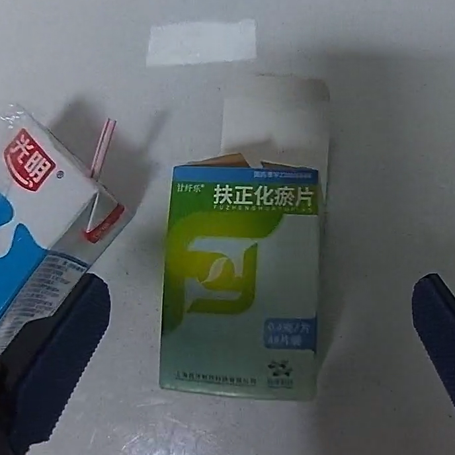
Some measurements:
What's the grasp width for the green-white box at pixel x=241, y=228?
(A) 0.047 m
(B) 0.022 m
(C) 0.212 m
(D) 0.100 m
(A)
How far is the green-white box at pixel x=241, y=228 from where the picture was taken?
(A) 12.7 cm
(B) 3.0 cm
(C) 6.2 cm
(A)
